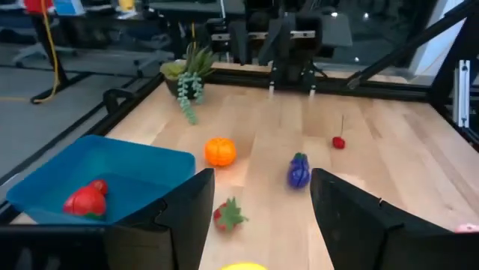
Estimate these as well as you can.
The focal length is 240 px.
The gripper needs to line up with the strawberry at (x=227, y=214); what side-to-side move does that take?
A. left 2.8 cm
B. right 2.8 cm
A. left 2.8 cm
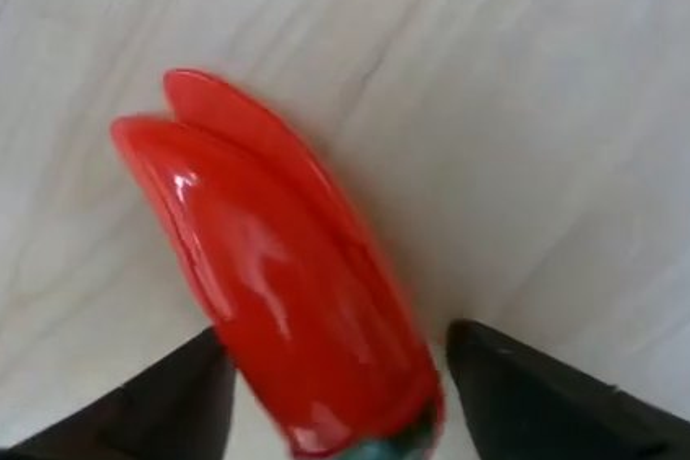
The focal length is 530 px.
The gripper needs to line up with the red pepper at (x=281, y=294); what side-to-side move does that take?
Left 1.1 cm.
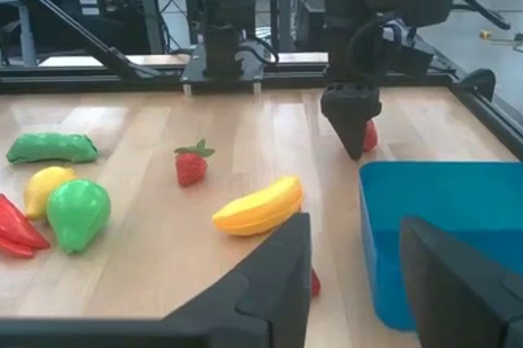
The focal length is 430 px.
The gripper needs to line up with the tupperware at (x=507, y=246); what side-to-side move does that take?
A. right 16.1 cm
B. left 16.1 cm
A. right 16.1 cm
